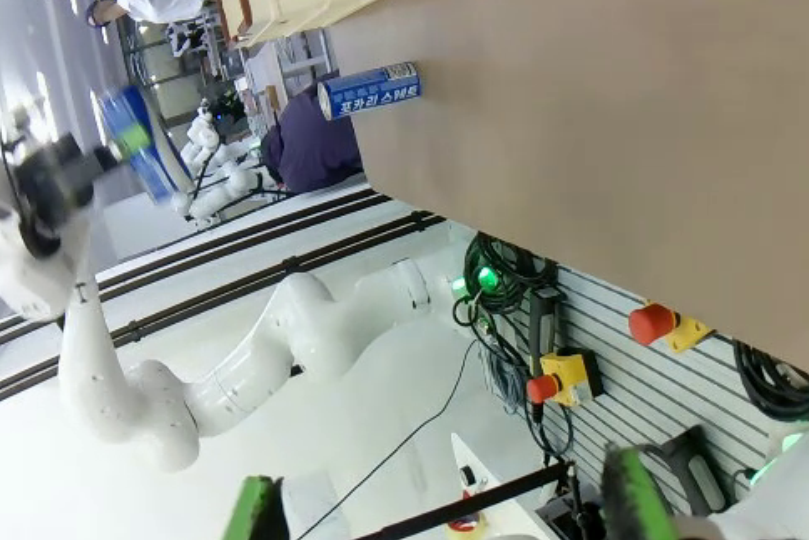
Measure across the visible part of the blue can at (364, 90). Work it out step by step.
Physical size ~ 13.8 cm
Edges: (319, 102), (418, 77)
Size in the image = sqrt((418 - 319)**2 + (102 - 77)**2) = 102 px
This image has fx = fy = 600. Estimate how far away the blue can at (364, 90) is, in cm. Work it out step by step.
Distance from the camera = focal length * physical size / size in the image = 600 * 13.8 / 102 = 81.2 cm
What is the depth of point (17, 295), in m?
0.600
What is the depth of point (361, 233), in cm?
176.6
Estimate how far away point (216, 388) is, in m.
0.967
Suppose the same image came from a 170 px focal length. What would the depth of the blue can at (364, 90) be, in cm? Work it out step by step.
Distance from the camera = focal length * physical size / size in the image = 170 * 13.8 / 102 = 23.0 cm
